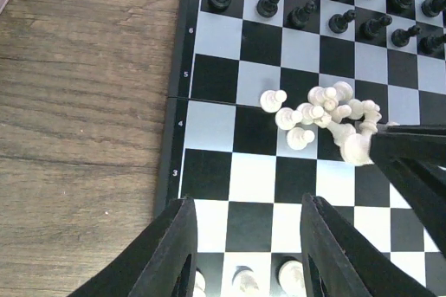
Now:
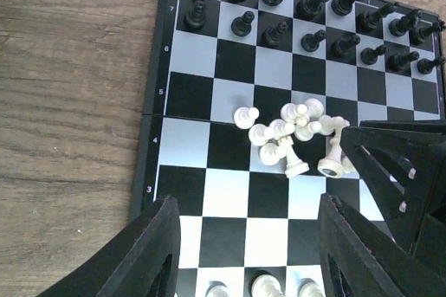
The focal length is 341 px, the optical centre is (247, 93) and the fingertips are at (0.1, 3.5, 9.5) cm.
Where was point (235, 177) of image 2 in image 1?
[262, 161]
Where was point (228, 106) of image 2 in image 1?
[254, 90]
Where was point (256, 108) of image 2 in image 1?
[283, 91]
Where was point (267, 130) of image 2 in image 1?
[294, 114]
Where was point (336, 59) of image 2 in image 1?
[365, 41]
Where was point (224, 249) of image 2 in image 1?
[251, 234]
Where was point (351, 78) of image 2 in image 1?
[381, 61]
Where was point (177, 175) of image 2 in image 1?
[202, 159]
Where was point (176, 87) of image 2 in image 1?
[201, 70]
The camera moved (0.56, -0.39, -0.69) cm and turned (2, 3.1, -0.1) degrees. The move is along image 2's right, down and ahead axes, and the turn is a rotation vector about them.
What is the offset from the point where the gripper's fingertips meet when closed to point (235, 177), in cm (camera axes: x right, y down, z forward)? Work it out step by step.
Match in image 1: (262, 161)
Lens distortion: small
Without the rotation = (262, 161) rotated by (-2, -3.1, 0.1) degrees = (243, 173)
Parallax in x = 243 - 235 = 8 px, too small to triangulate
Depth by eye ≈ 23.9 cm
Right of the camera = (x - centre x) * depth / focal length = (235 - 247) * 23.9 / 341 = -0.8 cm
Down from the camera = (y - centre y) * depth / focal length = (177 - 93) * 23.9 / 341 = 5.9 cm
From the fingertips = (right, down, depth) - fingertips = (-0.8, 5.9, 23.9) - (0.1, 3.5, 9.5) = (-0.9, 2.4, 14.4) cm
Between the fingers? no
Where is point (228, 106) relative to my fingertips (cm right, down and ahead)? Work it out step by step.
Match in image 1: (254, 90)
Lens distortion: small
Without the rotation = (254, 90) rotated by (-2, -3.1, 0.1) degrees = (236, 102)
Parallax in x = 236 - 228 = 8 px, too small to triangulate
Depth by eye ≈ 24.8 cm
Right of the camera = (x - centre x) * depth / focal length = (228 - 247) * 24.8 / 341 = -1.4 cm
Down from the camera = (y - centre y) * depth / focal length = (106 - 93) * 24.8 / 341 = 0.9 cm
From the fingertips = (right, down, depth) - fingertips = (-1.4, 0.9, 24.8) - (0.1, 3.5, 9.5) = (-1.5, -2.6, 15.3) cm
Between the fingers? no
